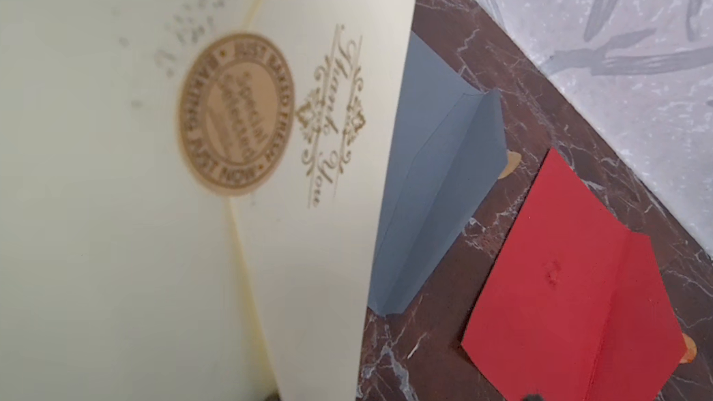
* **the red envelope seen at column 573, row 331 breadth:** 15 cm
* **which nearer the round gold sticker seen at column 232, row 70 vs the red envelope seen at column 573, row 331:** the round gold sticker
